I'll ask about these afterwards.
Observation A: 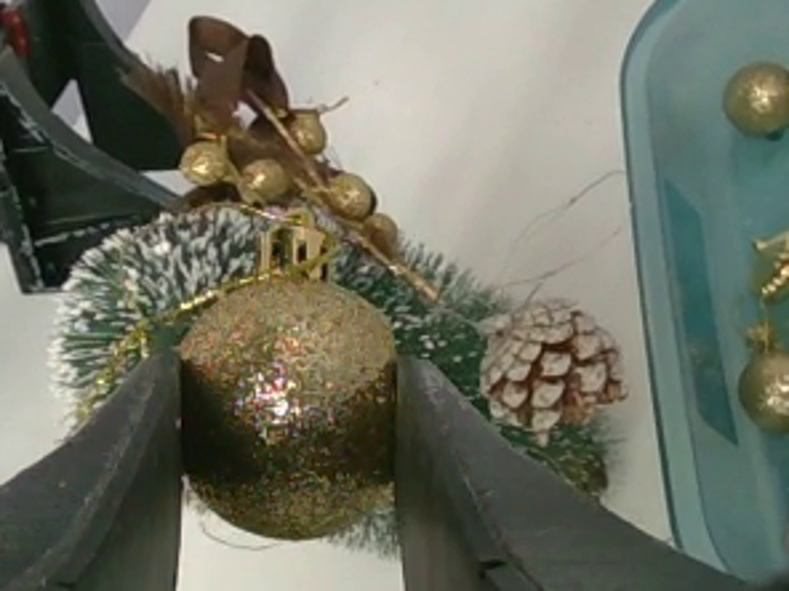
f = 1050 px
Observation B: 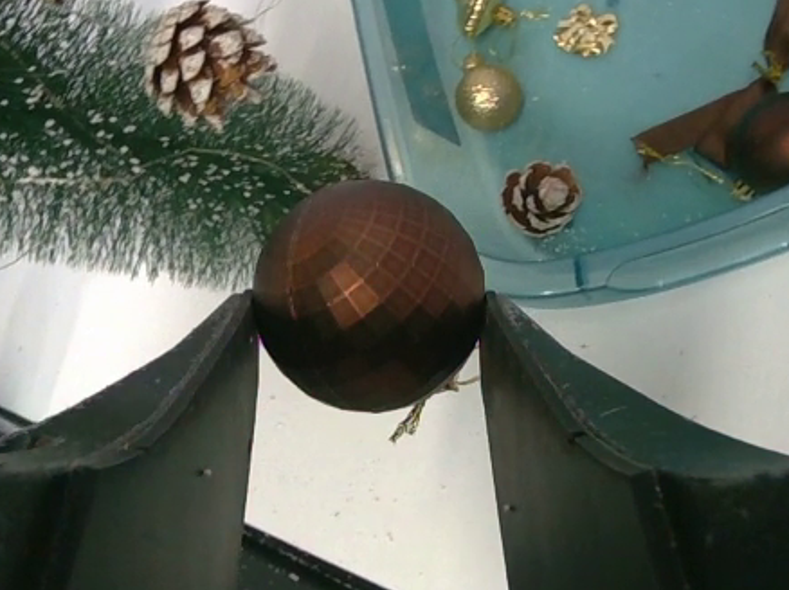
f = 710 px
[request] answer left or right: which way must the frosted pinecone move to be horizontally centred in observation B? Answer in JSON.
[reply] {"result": "right"}
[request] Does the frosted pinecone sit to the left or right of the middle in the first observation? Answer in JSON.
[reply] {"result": "right"}
